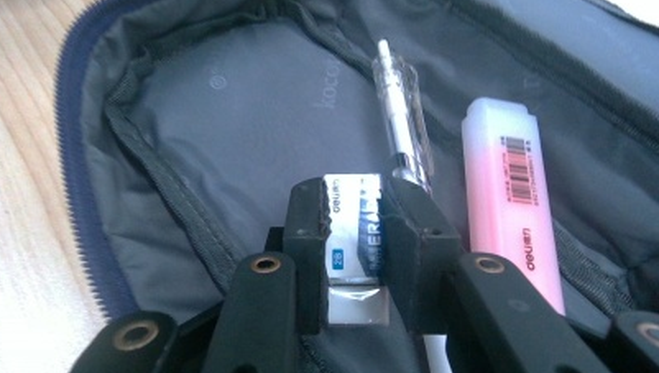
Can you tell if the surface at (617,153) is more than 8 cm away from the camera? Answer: yes
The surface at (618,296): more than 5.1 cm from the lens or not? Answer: yes
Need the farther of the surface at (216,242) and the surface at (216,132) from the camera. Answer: the surface at (216,132)
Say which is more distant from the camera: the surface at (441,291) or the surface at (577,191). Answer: the surface at (577,191)
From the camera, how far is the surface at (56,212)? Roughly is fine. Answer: 13 cm
